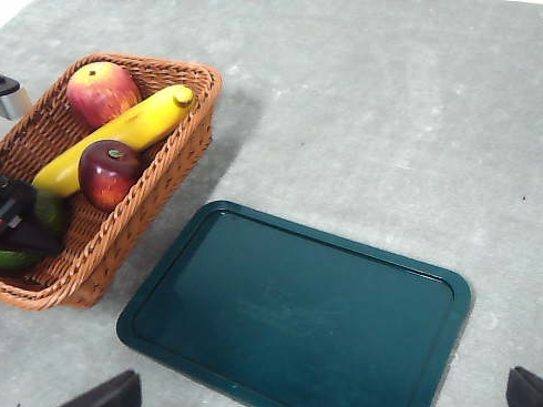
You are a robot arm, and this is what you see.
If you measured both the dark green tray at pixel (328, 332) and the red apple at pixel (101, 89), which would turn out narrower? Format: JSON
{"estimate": "red apple"}
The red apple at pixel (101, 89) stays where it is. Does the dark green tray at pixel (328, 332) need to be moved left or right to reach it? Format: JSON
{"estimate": "left"}
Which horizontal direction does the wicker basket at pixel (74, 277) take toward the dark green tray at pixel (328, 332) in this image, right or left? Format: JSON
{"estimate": "right"}
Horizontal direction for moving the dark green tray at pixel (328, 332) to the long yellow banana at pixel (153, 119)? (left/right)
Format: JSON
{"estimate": "left"}
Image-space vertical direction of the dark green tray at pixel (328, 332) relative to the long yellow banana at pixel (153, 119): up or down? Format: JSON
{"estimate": "down"}
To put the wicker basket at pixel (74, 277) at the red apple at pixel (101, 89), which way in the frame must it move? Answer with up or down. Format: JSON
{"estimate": "up"}
